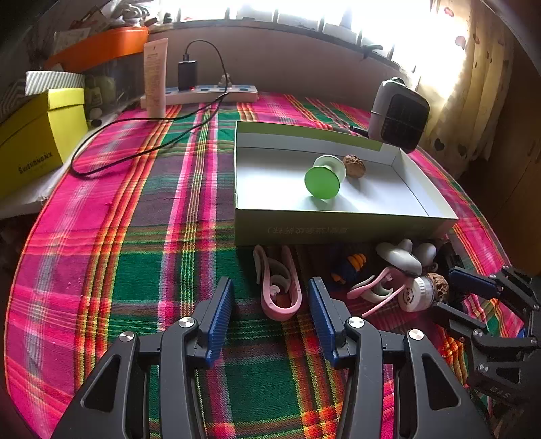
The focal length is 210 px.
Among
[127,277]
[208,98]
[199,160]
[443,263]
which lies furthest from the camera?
[208,98]

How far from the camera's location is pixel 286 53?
0.44 meters

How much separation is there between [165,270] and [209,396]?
0.09 metres

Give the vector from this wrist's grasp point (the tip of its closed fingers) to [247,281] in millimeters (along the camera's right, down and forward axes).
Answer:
(-15, -1, 1)

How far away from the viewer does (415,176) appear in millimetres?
231

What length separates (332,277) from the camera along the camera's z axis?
13.4cm

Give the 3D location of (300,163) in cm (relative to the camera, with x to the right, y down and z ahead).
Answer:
(3.3, -7.6, 22.9)

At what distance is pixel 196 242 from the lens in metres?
0.14

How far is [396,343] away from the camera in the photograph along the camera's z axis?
2.56 inches

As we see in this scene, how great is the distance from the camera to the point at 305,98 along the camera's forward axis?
0.48 metres

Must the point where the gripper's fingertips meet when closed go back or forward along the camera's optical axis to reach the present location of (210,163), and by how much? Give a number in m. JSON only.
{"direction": "forward", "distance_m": 0.078}

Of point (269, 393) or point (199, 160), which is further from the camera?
point (199, 160)

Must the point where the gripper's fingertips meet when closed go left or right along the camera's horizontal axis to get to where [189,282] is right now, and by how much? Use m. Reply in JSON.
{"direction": "left", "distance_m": 0.052}

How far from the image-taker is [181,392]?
0.04 m

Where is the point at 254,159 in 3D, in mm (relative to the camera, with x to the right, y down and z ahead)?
(-18, -77, 221)

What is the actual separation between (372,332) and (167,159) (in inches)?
9.50

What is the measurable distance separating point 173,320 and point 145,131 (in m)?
0.28

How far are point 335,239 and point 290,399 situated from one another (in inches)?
4.57

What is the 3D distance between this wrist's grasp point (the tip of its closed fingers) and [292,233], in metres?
0.04

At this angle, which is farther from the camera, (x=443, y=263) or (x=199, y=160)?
(x=199, y=160)

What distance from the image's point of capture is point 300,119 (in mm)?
340

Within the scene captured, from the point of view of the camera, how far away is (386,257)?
138 mm

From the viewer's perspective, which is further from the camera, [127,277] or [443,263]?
[443,263]

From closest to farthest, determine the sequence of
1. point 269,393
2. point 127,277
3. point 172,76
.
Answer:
point 269,393
point 127,277
point 172,76

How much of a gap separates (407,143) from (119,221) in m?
0.45

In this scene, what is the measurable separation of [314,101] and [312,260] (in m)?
0.50

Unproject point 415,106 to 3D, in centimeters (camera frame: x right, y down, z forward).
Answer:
(25.7, -21.9, 25.7)
